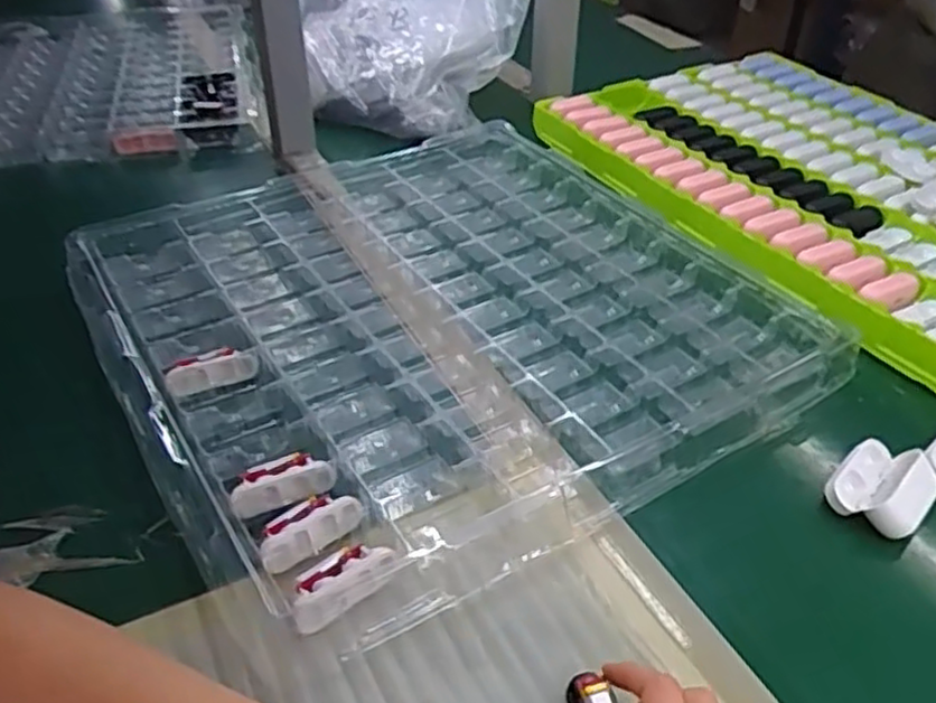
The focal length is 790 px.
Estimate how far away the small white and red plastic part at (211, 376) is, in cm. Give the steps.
Edge pixels: (165, 382), (258, 359)
Real span ≈ 6.8 cm
Span in pixels = √((258 − 165)² + (382 − 359)²) = 96 px
Distance from the camera = focal length × real span / span in pixels = 790 × 6.8 / 96 = 56.0 cm
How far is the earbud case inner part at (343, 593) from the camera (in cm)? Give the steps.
Edge pixels: (293, 619), (393, 549)
Real span ≈ 6.5 cm
Span in pixels = √((393 − 293)² + (619 − 549)²) = 122 px
Distance from the camera = focal length × real span / span in pixels = 790 × 6.5 / 122 = 42.1 cm
